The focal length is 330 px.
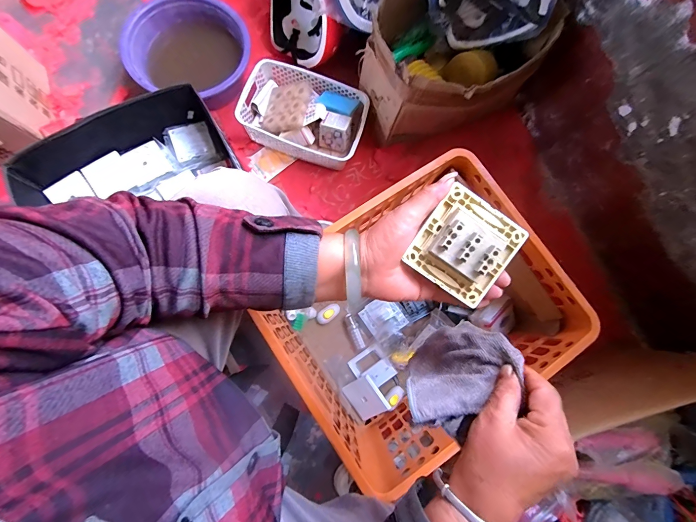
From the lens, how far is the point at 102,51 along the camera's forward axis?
0.909 metres

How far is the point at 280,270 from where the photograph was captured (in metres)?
0.289

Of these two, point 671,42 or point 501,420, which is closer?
point 501,420

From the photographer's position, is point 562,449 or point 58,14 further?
point 58,14

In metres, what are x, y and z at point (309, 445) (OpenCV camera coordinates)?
(-0.088, 0.425, 0.758)

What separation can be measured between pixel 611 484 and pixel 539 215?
0.592 metres

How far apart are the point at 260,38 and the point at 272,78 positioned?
0.203m

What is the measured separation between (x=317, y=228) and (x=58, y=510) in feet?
0.763

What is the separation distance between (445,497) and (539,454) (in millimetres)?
78

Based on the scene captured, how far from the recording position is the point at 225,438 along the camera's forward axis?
0.267 meters

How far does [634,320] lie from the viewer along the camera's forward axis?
88.5 cm

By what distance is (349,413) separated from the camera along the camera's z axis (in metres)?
0.708

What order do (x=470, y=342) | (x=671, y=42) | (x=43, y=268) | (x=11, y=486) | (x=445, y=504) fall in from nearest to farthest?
(x=11, y=486)
(x=43, y=268)
(x=445, y=504)
(x=470, y=342)
(x=671, y=42)

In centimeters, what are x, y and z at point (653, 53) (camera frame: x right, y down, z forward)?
(53.2, -36.2, 57.3)

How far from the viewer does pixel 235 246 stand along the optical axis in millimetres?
287

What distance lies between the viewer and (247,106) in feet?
2.700

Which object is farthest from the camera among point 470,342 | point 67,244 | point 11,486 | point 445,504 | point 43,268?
point 470,342

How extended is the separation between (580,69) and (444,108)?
1.000 ft

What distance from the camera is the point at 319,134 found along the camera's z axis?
804mm

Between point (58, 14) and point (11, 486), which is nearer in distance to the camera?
point (11, 486)

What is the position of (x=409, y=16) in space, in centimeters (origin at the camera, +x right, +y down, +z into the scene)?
(13.9, -55.3, 74.4)

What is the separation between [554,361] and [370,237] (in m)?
0.435

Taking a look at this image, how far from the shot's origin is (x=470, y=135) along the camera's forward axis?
0.872m
